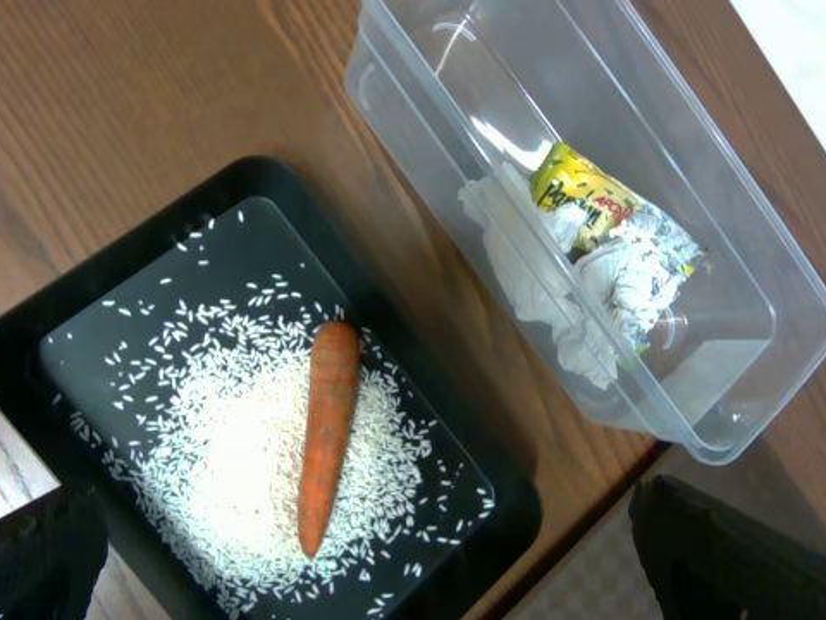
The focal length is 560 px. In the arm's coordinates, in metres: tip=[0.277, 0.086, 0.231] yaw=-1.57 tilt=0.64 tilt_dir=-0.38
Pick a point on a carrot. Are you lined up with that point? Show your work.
Carrot: pixel (336, 347)
Where the gripper would land, going straight down: (253, 421)
Error right in the picture ≈ 0.043 m
Error up in the picture ≈ 0.042 m
Picture right, in the arm's axes = (cos(yaw), sin(yaw)) = (cos(-1.57), sin(-1.57)) = (0.001, -1.000)
Picture up, in the arm's axes = (-sin(yaw), cos(yaw)) = (1.000, 0.001)
Move = error right · picture right + error up · picture up = 0.043 · (0.001, -1.000) + 0.042 · (1.000, 0.001) = (0.042, -0.043) m
New position = tip + move = (0.277, 0.086) + (0.042, -0.043) = (0.319, 0.043) m
Distance to move = √(0.042² + (-0.043)²) = 0.060 m
Lined up (within 0.02 m)? 0.060 ≥ 0.02, so no
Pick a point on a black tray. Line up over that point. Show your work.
Black tray: pixel (286, 243)
Where the gripper would land, going straight down: (253, 421)
Error right in the picture ≈ 0.016 m
Error up in the picture ≈ 0.106 m
Picture right, in the arm's axes = (cos(yaw), sin(yaw)) = (cos(-1.57), sin(-1.57)) = (0.001, -1.000)
Picture up, in the arm's axes = (-sin(yaw), cos(yaw)) = (1.000, 0.001)
Move = error right · picture right + error up · picture up = 0.016 · (0.001, -1.000) + 0.106 · (1.000, 0.001) = (0.106, -0.016) m
New position = tip + move = (0.277, 0.086) + (0.106, -0.016) = (0.383, 0.070) m
Distance to move = √(0.106² + (-0.016)²) = 0.107 m
Lined up before the move (within 0.02 m)? 0.107 ≥ 0.02, so no
